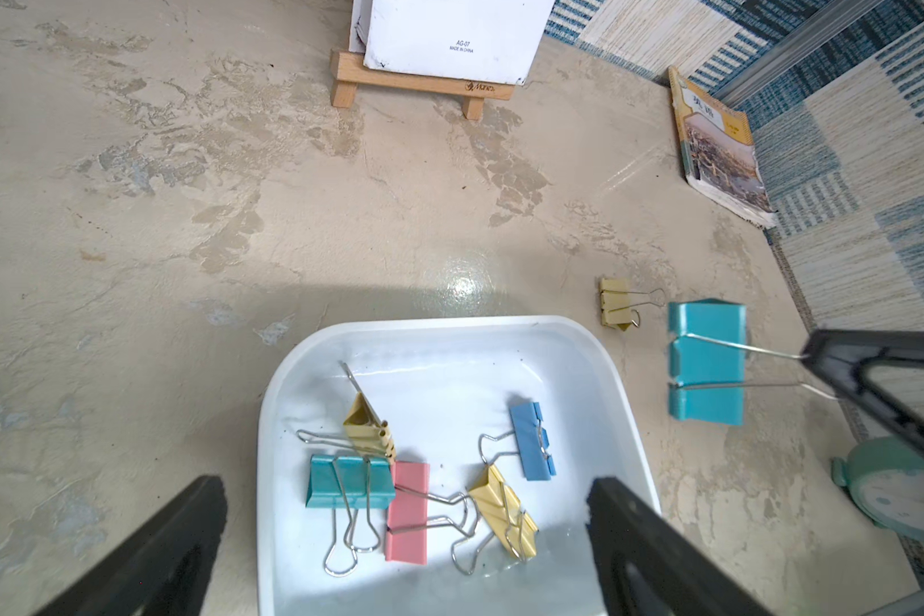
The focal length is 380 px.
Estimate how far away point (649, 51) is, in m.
0.653
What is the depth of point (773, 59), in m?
0.669
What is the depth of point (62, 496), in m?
0.199
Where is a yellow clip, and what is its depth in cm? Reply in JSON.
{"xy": [513, 526], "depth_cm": 25.3}
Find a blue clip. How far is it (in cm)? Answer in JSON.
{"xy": [366, 479], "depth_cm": 22.9}
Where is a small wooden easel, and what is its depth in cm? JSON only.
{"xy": [350, 71], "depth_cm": 32.1}
